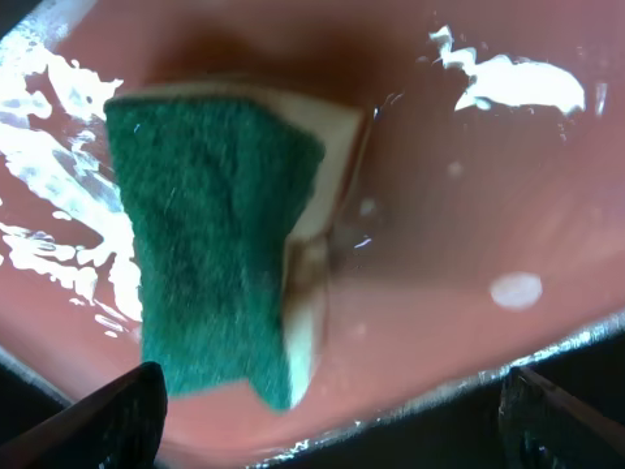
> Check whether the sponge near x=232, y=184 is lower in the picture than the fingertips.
no
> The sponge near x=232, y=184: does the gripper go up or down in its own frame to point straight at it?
up
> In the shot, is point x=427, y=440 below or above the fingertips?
below
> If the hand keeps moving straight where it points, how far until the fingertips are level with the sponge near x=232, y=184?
around 1.6 cm
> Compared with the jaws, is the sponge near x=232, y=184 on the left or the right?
left
